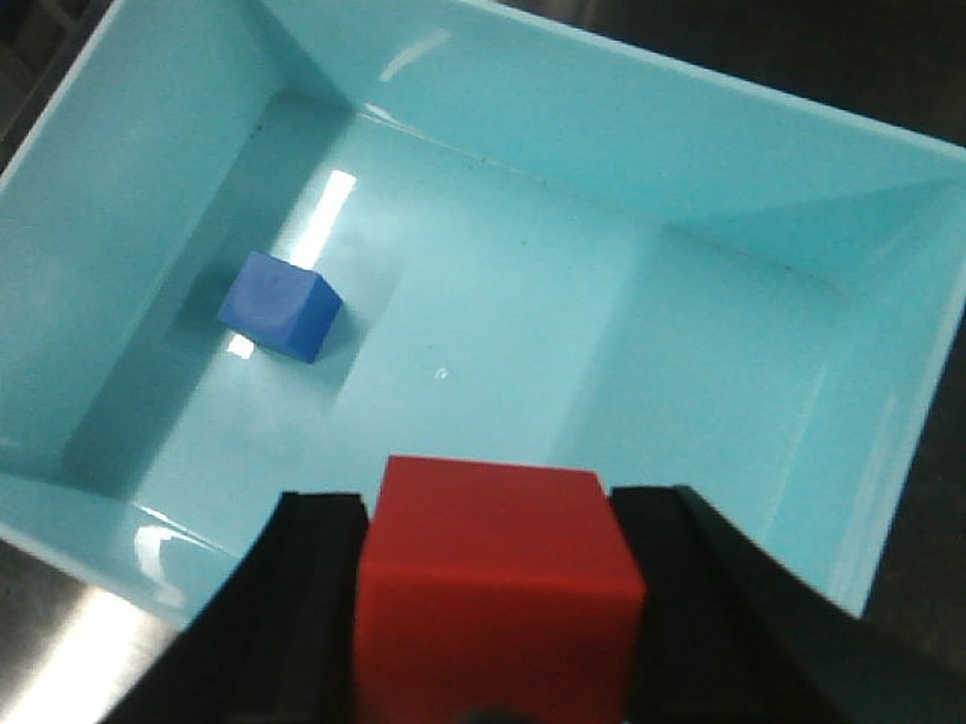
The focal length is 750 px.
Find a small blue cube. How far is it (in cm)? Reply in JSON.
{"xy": [279, 306], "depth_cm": 32.2}
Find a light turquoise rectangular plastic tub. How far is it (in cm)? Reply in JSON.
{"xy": [91, 198], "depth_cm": 31.1}
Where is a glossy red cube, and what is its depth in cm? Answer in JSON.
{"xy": [491, 521], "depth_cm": 10.0}
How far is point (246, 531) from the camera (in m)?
0.325
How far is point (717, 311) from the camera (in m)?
0.336
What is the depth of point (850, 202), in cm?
28.2
